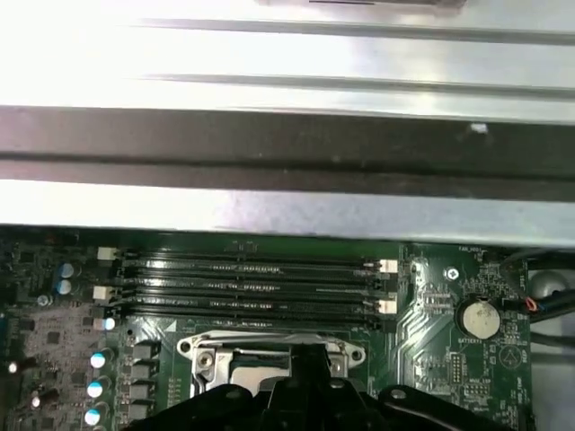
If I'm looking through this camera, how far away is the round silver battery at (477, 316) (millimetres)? Close to 191mm.
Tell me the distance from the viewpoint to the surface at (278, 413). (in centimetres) Close to 9cm.
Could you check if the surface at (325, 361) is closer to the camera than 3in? No
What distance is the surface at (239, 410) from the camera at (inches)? Close to 4in.
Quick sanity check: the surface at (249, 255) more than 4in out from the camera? Yes
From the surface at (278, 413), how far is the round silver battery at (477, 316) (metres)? The distance is about 0.14m.
